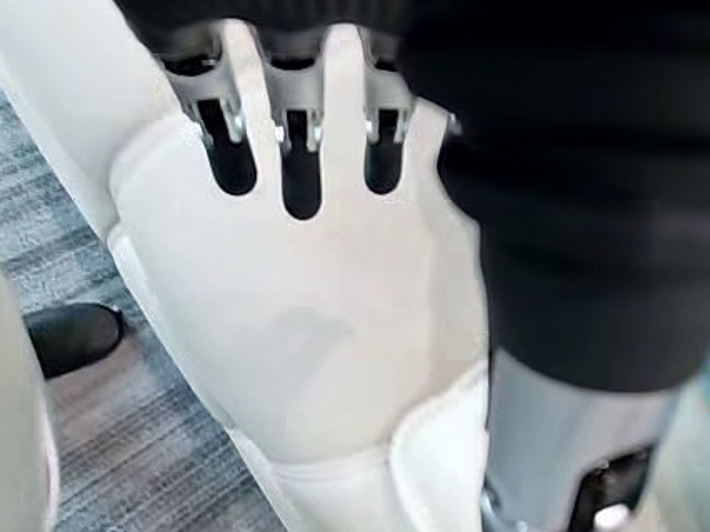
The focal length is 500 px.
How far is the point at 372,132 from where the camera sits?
0.167 metres

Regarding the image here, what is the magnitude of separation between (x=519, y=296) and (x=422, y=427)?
22.6 centimetres

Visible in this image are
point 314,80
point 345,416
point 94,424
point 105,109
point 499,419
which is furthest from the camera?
point 94,424

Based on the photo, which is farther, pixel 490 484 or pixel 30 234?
pixel 30 234

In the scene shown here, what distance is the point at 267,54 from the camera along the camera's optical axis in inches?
5.41

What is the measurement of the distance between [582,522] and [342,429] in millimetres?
216

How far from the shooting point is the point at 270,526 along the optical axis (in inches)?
23.66

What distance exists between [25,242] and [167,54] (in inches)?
22.64

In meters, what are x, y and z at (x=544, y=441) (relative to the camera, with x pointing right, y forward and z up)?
(0.024, 0.063, -0.022)

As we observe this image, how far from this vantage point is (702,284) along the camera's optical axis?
5.0 centimetres

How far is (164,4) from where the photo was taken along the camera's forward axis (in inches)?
2.87

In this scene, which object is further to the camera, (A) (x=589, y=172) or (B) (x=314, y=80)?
(B) (x=314, y=80)

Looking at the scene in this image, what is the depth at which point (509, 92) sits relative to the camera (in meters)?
0.051

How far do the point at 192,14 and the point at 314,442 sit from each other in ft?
0.827

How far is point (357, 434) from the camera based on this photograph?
0.269 m

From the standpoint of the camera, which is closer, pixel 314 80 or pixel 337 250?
pixel 314 80

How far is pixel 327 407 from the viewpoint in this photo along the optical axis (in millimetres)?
273

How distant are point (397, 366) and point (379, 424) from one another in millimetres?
33

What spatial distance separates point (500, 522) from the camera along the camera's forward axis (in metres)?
0.074

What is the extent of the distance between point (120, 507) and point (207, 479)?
0.311 feet

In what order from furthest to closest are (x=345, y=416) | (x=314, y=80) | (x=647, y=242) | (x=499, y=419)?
(x=345, y=416)
(x=314, y=80)
(x=499, y=419)
(x=647, y=242)

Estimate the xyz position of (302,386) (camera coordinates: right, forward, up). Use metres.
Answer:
(-0.029, 0.275, -0.066)

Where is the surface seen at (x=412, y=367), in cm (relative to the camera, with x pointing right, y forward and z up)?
(3.2, 27.4, -5.6)
